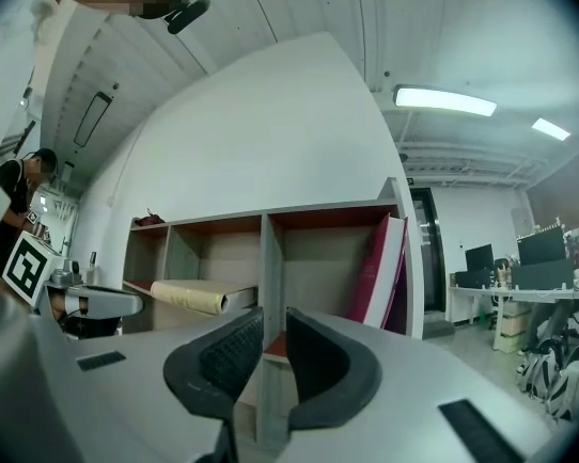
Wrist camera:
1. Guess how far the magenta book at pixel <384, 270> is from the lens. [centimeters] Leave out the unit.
21.8
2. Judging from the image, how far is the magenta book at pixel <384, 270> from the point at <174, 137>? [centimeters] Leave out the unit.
121.8
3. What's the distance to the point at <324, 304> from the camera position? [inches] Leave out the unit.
14.7
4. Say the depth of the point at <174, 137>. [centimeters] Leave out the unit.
77.8
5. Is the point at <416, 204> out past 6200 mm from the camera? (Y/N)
N
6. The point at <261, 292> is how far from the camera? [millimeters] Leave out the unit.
282
